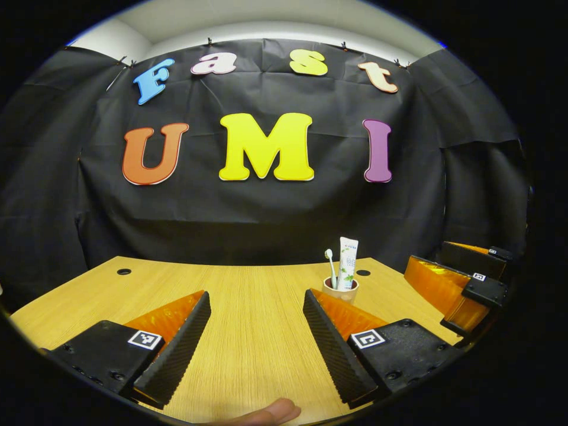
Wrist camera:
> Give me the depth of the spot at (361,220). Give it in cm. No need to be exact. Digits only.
50
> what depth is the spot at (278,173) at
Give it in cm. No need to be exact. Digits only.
45
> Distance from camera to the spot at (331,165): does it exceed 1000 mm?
No.
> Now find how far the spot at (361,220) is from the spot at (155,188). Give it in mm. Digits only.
587
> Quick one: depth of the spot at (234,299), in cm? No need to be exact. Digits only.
33
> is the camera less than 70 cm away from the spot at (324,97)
Yes.
